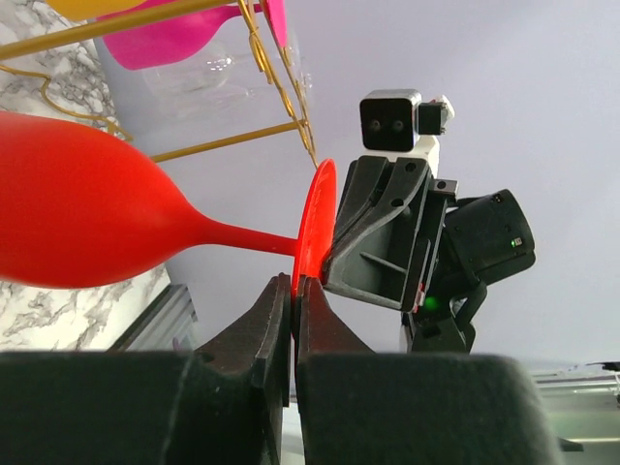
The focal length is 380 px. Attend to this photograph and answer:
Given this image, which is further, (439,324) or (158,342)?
(158,342)

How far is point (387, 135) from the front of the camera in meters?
0.289

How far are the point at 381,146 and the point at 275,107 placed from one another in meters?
0.400

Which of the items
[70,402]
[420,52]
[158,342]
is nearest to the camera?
[70,402]

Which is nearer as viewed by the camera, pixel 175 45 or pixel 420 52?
pixel 175 45

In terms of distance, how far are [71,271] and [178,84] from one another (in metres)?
0.380

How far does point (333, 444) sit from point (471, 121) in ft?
2.209

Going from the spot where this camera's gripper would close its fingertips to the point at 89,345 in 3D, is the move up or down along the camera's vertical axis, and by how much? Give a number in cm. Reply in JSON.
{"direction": "down", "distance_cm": 13.3}

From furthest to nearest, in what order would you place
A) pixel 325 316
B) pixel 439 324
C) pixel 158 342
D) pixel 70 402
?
pixel 158 342 > pixel 439 324 > pixel 325 316 > pixel 70 402

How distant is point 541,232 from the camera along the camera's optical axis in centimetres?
67.2

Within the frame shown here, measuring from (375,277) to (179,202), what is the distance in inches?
5.14

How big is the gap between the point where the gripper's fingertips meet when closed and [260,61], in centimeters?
18.9

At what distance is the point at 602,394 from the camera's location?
760 mm

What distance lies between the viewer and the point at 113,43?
1.195 ft

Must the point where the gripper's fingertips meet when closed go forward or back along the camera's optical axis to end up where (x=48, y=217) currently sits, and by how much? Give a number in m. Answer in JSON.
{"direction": "back", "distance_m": 0.023}

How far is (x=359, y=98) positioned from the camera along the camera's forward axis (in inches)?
24.59

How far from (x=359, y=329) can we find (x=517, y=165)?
43.3cm

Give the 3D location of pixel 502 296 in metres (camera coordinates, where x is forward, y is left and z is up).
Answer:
(0.729, -0.365, -0.115)

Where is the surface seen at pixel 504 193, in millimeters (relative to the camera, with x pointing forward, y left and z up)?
(321, -162, 37)

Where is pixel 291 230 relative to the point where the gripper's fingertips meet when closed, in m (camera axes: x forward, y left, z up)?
(0.578, 0.036, 0.033)

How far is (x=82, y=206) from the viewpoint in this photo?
13.1 cm

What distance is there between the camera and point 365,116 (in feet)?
0.950

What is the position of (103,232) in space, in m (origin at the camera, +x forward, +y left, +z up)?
(0.135, 0.075, 0.002)

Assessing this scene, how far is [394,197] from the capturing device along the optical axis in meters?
0.241

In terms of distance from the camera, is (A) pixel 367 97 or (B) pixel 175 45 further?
(B) pixel 175 45

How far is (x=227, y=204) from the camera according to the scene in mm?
723

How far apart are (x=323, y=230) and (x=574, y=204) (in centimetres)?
64.9
